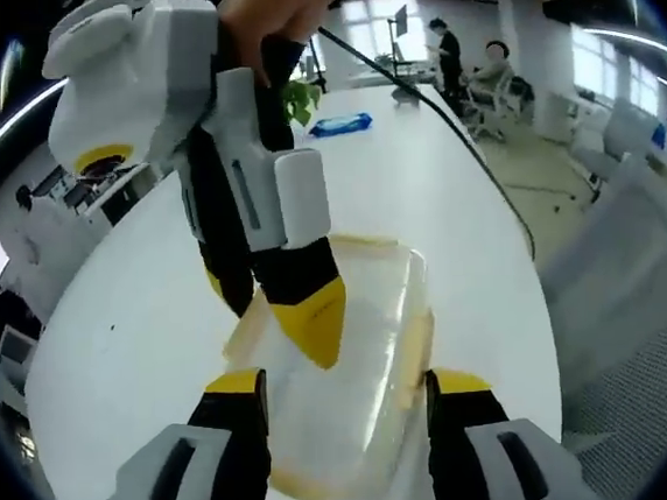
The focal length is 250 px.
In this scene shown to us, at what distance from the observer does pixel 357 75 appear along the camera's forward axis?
10.981ft

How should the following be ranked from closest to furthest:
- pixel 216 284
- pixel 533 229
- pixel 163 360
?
pixel 216 284 < pixel 163 360 < pixel 533 229

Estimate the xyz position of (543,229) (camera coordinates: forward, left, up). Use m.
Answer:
(1.285, -1.492, 0.163)

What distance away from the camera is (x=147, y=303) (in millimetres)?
306

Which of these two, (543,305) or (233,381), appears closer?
(233,381)

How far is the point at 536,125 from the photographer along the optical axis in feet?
7.627

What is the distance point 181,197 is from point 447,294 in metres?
0.707

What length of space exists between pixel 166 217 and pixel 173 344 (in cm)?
43.6

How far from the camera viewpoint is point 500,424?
0.046 meters

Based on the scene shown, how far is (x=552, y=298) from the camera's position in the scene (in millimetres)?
197

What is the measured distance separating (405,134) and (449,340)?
21.22 inches

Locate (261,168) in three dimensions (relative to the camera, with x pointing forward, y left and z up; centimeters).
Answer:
(7.3, 2.3, 2.6)

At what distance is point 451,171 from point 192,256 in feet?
1.523

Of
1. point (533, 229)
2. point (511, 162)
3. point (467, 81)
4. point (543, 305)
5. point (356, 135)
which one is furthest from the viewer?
point (467, 81)

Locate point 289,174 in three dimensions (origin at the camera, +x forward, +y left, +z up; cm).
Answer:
(7.4, 1.4, 2.4)

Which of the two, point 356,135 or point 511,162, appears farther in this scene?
point 511,162

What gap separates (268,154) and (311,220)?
0.087 feet

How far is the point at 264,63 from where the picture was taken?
73 mm

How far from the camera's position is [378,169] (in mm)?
436

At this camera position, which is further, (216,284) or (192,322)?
(192,322)

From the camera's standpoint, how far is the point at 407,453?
126 millimetres

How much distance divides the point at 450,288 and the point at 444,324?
0.042 meters

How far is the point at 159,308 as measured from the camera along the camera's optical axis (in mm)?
292
